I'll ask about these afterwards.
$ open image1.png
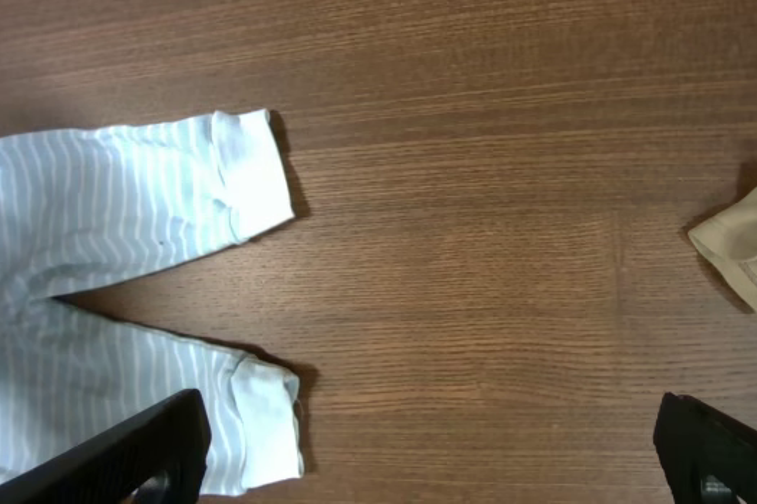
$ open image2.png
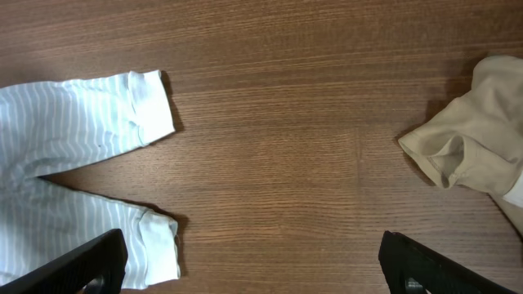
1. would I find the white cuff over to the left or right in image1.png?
left
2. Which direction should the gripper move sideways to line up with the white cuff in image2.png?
left
